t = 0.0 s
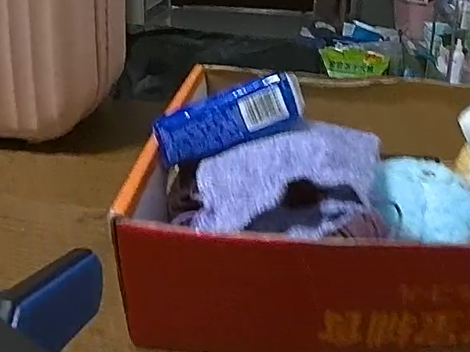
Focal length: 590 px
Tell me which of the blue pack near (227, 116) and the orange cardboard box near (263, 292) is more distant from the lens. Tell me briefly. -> The blue pack is the more distant one.
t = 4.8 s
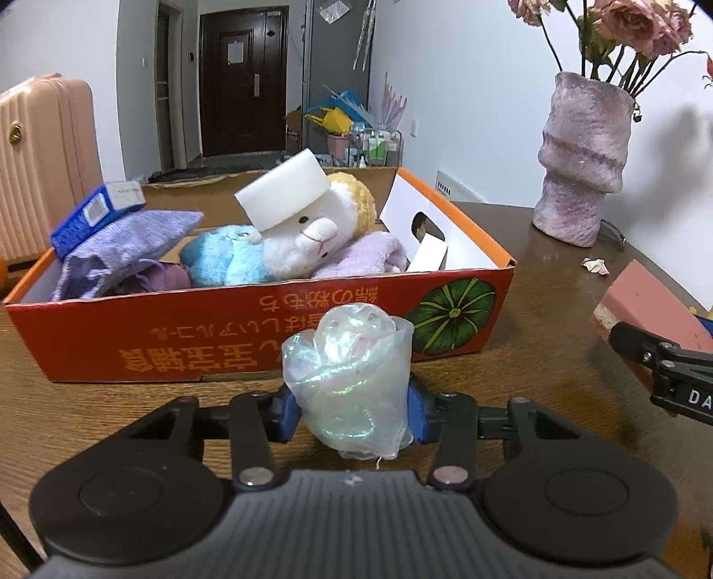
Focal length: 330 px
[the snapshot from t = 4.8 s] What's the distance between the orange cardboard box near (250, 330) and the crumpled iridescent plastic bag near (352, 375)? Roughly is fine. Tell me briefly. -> The distance is about 74mm.
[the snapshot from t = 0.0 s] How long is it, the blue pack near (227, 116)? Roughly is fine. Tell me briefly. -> close to 78mm
